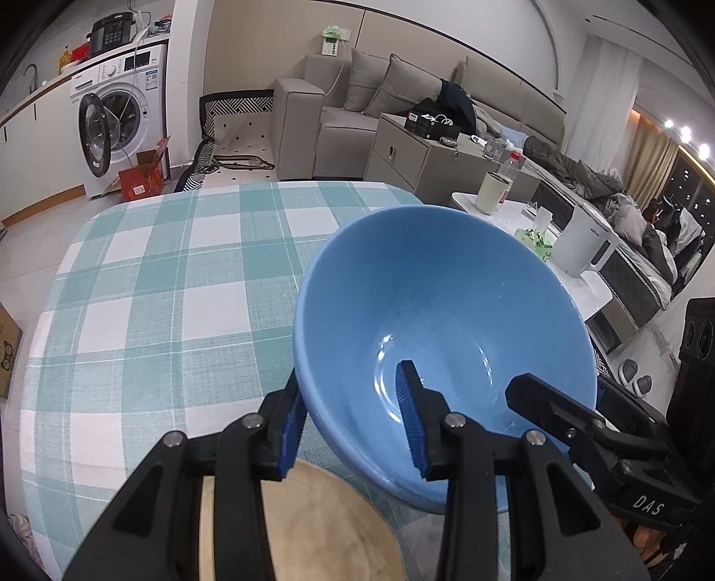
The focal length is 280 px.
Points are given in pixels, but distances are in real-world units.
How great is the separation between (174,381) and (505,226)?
93.4 cm

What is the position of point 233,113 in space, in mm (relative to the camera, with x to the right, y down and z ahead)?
(-870, -1306, 1488)

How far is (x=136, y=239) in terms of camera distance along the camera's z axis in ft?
1.024

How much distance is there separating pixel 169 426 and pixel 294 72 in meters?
2.090

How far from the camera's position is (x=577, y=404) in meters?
0.083

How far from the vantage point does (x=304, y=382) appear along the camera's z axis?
8.9 cm

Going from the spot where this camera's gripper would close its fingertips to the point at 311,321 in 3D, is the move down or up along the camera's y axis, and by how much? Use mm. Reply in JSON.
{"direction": "up", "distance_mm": 25}

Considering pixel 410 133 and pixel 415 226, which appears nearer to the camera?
pixel 415 226

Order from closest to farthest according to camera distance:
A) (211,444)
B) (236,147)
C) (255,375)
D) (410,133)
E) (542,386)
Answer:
(211,444) < (542,386) < (255,375) < (410,133) < (236,147)

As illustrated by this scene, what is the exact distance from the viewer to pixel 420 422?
0.080 meters

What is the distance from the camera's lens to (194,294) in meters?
0.279

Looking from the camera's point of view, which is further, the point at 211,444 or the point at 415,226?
the point at 415,226

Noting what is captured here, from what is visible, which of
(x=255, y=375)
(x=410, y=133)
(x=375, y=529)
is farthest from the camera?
(x=410, y=133)

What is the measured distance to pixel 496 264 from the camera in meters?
0.173

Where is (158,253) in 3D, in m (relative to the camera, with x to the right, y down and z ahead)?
(-0.273, -0.060, 0.306)

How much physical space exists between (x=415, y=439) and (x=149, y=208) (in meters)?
0.520

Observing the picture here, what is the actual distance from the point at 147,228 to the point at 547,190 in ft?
6.143

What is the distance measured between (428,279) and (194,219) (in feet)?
1.210

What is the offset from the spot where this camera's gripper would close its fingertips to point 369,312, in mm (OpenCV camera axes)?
(9, -25, 40)

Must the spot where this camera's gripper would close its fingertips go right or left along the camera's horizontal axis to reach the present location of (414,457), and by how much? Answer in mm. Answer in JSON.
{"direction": "right", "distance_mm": 20}

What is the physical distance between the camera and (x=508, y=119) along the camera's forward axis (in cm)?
195.0

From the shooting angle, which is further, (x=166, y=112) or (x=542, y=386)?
(x=166, y=112)

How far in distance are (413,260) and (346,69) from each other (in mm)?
1930

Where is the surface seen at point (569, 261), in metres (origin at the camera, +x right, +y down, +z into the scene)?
(0.698, -0.117, 0.691)

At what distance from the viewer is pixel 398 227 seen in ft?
0.539

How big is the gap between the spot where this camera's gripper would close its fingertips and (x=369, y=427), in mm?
38

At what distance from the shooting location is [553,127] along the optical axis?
6.872 ft
